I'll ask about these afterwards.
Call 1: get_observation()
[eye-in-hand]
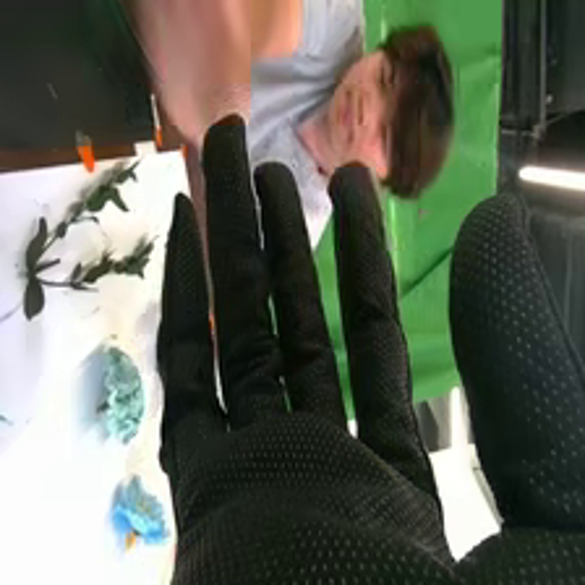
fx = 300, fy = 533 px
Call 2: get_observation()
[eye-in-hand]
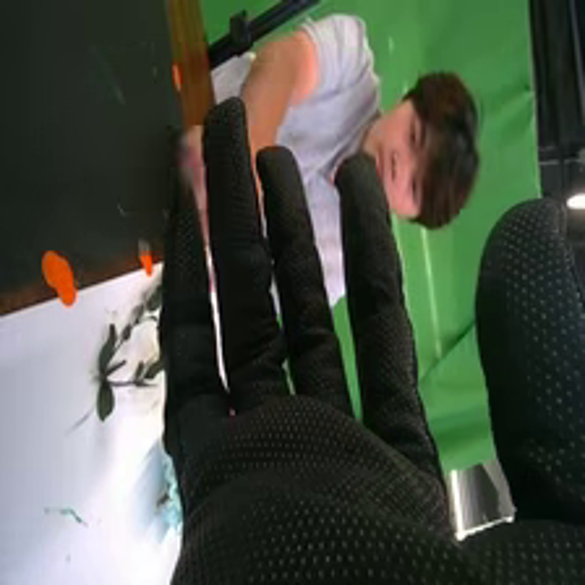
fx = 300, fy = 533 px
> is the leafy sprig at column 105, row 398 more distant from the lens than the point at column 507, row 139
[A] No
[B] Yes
[A]
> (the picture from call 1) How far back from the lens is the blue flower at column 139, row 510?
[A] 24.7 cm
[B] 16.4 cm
[A]
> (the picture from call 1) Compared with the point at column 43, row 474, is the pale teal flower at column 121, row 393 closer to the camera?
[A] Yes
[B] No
[B]
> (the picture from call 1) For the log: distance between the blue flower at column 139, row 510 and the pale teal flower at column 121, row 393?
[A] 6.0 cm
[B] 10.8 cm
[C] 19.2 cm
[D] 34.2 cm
[A]
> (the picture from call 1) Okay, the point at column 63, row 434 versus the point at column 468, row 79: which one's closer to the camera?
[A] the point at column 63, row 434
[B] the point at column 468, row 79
[A]
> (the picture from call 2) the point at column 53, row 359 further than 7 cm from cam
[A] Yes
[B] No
[A]
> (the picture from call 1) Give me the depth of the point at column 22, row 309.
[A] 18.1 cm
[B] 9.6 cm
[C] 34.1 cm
[A]
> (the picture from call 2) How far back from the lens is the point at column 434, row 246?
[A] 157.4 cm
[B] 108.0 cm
[A]
